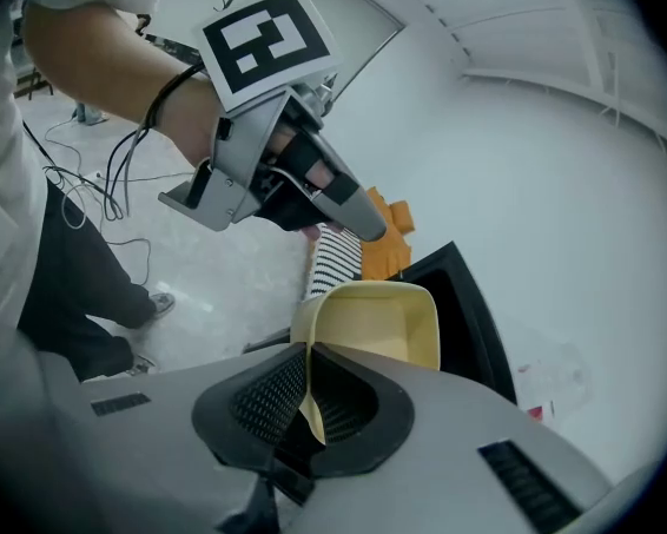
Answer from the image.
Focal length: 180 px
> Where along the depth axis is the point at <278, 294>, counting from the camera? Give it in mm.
998 mm.
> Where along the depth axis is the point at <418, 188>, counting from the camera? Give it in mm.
1387 mm.
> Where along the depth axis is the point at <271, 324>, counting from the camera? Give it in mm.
906 mm.
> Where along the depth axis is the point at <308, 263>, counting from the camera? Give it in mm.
1207 mm.
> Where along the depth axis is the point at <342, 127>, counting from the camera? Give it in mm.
1764 mm.
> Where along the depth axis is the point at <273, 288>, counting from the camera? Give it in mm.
995 mm.
